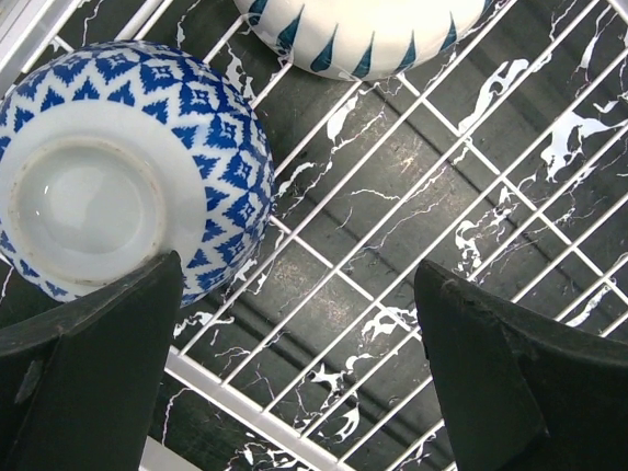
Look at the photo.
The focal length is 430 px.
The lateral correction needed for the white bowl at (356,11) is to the right.
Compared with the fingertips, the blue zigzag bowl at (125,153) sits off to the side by 0.053m left.
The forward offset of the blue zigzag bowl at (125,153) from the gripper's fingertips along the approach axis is 0.018m.
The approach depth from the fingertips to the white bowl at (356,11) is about 0.055m.
